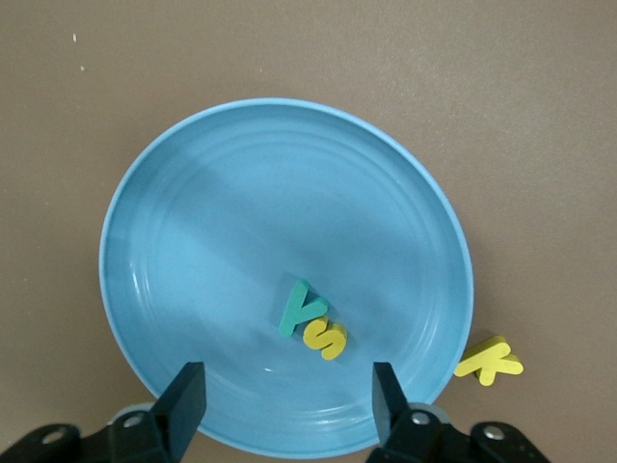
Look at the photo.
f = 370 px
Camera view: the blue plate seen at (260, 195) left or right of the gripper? left
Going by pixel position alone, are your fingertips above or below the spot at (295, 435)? above
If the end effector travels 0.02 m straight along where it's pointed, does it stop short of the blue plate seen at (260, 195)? yes
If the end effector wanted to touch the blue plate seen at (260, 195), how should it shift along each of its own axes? 0.018 m to the left, 0.080 m up, 0.049 m forward
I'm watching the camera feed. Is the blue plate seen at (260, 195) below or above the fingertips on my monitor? above
